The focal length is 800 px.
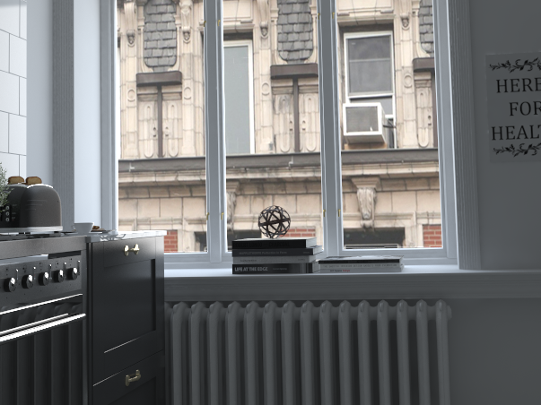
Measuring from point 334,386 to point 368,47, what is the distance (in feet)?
5.16

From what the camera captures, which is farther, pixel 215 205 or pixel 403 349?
pixel 215 205

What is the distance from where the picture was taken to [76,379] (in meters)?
2.52

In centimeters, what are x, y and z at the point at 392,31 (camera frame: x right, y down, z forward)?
(58, -82, 374)

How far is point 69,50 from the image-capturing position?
3.71 meters

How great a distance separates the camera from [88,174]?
3848 millimetres

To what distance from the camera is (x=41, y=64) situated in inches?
141

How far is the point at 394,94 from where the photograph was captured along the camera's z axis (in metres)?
3.73

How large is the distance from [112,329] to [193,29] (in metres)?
1.73

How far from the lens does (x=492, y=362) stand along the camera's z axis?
329cm

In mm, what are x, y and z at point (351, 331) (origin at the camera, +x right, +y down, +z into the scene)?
(337, 537, 3338)

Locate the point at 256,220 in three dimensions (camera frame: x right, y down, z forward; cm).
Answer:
(-7, 9, 387)

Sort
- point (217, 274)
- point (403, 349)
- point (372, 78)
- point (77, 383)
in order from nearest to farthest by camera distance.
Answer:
point (77, 383) → point (403, 349) → point (217, 274) → point (372, 78)

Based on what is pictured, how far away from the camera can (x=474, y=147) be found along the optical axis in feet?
10.8

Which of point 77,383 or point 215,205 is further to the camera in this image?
point 215,205

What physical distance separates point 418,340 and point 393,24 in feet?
4.98

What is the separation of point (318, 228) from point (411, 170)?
0.52 meters

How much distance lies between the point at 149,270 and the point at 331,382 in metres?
0.87

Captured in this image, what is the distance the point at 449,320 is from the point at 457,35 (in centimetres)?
121

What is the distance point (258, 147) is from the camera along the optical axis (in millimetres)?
3869

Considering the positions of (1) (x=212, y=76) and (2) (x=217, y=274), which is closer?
(2) (x=217, y=274)

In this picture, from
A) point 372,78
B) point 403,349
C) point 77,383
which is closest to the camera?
point 77,383

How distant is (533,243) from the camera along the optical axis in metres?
3.26
